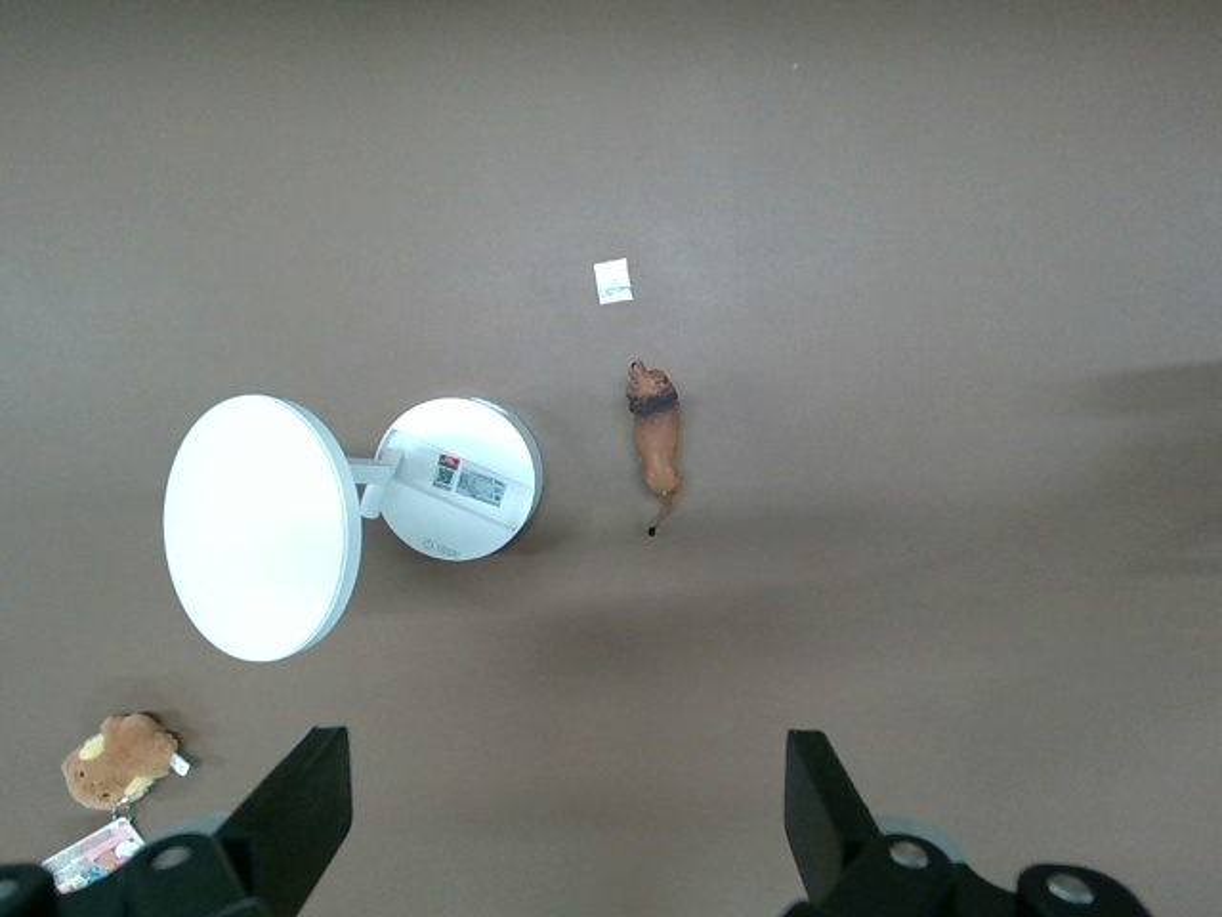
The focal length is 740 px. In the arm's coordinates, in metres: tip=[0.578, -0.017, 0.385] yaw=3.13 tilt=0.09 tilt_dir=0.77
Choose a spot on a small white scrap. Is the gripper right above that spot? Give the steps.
Small white scrap: at (613, 277)
Spot straight below the gripper: (635, 472)
Gap right in the picture ≈ -0.014 m
Gap up in the picture ≈ 0.142 m
Picture right, in the arm's axes = (cos(yaw), sin(yaw)) = (cos(3.13), sin(3.13)) = (-1.000, 0.012)
Picture up, in the arm's axes = (-sin(yaw), cos(yaw)) = (-0.012, -1.000)
Move = gap right × picture right + gap up × picture up = -0.014 × (-1.000, 0.012) + 0.142 × (-0.012, -1.000) = (0.012, -0.142) m
Goal = tip + move = (0.578, -0.017) + (0.012, -0.142) = (0.590, -0.159) m
Distance to move = √(0.012² + (-0.142)²) = 0.143 m
Lined up (within 0.02 m)? 0.143 ≥ 0.02, so no
